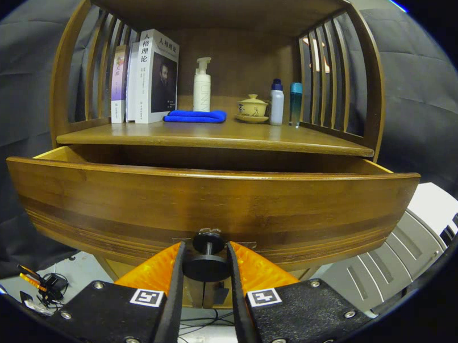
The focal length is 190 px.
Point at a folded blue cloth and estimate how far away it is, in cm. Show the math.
Pixel: (196, 117)
Opposite edges: (165, 116), (226, 116)
Size in pixels = 226 - 165 = 61 px
Actual size ≈ 14.4 cm
Depth = focal length × actual size / size in pixels = 190 × 14.4 / 61 = 44.9 cm
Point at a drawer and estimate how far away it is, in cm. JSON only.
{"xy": [212, 209], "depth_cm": 12.3}
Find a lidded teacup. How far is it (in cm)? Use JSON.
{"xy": [253, 107], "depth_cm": 42.6}
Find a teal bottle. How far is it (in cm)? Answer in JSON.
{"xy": [296, 103], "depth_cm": 44.6}
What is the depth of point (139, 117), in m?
0.385
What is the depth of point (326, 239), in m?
0.131
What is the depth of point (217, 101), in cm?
54.2
